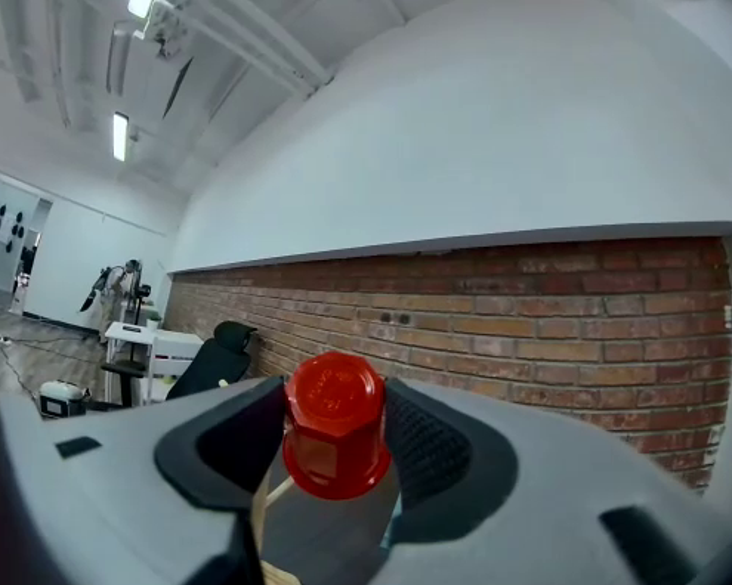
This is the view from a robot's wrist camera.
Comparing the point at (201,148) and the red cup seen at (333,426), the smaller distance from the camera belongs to the red cup seen at (333,426).
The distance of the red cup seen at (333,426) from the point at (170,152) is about 434.0 cm.
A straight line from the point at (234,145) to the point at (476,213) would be 315.1 cm long.
